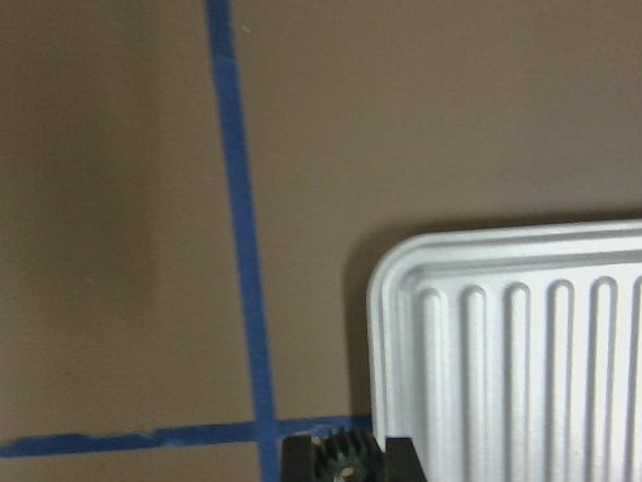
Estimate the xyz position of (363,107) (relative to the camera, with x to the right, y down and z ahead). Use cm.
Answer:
(1.9, -6.0, 27.3)

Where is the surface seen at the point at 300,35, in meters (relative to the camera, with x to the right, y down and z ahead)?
(-0.009, -0.089, 0.266)

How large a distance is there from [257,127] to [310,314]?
0.09m

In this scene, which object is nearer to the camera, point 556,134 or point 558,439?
point 556,134

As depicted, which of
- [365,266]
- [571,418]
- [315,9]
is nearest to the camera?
[315,9]

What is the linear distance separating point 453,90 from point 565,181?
0.07m

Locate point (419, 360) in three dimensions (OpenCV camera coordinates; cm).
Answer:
(4.8, 5.8, 29.4)

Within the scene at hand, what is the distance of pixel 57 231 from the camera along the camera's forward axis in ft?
0.89

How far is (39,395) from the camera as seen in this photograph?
285mm

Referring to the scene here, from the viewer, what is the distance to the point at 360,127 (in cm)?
27.4

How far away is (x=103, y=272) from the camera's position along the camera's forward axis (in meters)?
0.28

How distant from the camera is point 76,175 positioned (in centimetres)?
26.8

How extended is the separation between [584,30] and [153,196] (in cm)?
20.6

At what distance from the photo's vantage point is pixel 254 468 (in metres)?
0.30

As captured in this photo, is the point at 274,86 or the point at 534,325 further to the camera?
the point at 534,325

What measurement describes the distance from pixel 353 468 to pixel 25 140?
0.20 meters

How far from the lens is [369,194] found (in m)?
0.28

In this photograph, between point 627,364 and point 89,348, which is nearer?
point 89,348

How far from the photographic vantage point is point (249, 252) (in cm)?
28.1

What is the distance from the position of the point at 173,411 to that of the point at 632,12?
0.28 m

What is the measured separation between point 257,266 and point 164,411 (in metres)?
0.09

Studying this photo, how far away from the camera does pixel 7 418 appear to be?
0.936 ft

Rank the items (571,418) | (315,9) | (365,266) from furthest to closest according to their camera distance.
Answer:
(571,418), (365,266), (315,9)
